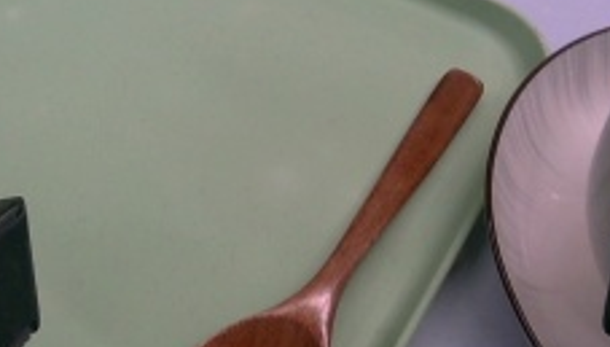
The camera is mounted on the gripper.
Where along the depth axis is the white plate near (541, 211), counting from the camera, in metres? 0.191 m.
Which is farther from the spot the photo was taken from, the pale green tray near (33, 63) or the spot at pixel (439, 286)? The pale green tray near (33, 63).
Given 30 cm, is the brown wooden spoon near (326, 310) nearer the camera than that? Yes.
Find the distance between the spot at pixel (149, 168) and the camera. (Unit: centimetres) 20.2 cm.
